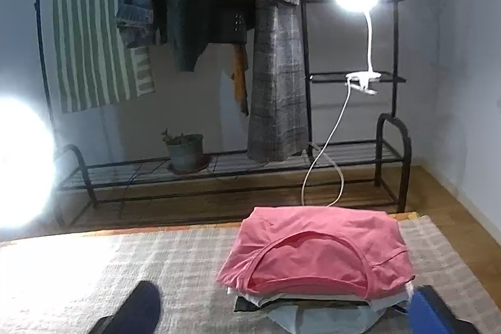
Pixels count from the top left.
For the pink garment seen at (301, 250), the stationary target, which direction must the potted plant be moved horizontally in the image?
right
Determine whether the potted plant is down or up from the pink garment seen at (301, 250) in the image.
up
Toward the pink garment seen at (301, 250): does the potted plant go closer to the camera or farther from the camera?
closer
Okay, so there's the black metal rack seen at (228, 165). Is the pink garment seen at (301, 250) farther from the camera than that, or closer?
closer
Picture-wise, does getting the pink garment seen at (301, 250) to the black metal rack seen at (228, 165) require moving it down or up?
up
